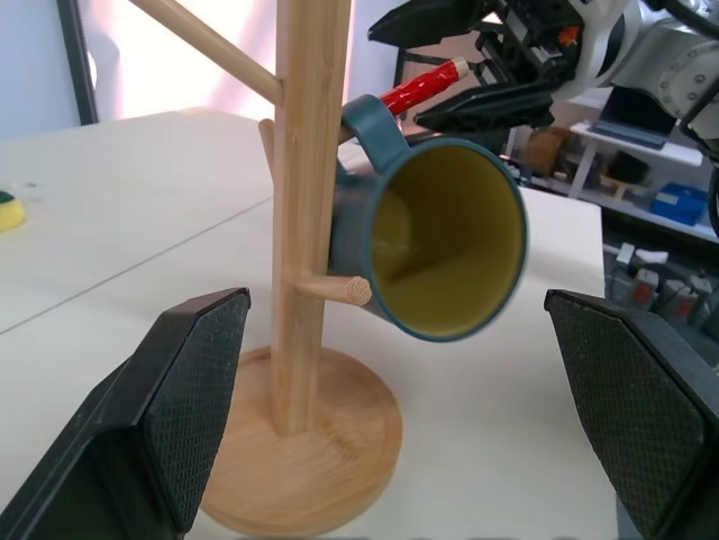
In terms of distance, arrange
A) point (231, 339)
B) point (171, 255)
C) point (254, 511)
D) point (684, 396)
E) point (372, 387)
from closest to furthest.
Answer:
point (684, 396) → point (231, 339) → point (254, 511) → point (372, 387) → point (171, 255)

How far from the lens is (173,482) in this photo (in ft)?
0.21

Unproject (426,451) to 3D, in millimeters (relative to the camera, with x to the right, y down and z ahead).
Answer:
(39, 105, 258)

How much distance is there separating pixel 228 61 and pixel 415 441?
8.69 inches

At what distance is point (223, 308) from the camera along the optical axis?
8.5 centimetres

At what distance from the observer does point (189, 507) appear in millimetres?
69

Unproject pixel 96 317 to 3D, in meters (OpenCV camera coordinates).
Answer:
(-0.193, 0.034, 0.322)

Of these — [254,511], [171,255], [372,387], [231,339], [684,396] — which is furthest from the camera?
[171,255]

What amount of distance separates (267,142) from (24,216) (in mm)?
377

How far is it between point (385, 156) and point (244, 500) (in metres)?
0.17

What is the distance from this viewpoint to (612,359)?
0.07 meters

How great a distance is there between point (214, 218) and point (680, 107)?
413 mm

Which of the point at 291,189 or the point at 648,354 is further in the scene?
the point at 291,189

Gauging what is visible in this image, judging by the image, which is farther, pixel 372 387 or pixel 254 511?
pixel 372 387

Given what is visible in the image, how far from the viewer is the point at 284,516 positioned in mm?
209

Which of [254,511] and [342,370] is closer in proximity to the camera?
[254,511]

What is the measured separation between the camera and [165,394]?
63mm

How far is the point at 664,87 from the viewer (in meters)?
0.28

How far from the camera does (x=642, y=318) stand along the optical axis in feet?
0.25

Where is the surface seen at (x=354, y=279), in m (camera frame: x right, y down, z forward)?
(-0.002, 0.003, 0.166)

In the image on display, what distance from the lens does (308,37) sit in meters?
0.14

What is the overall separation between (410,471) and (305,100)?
0.20 meters
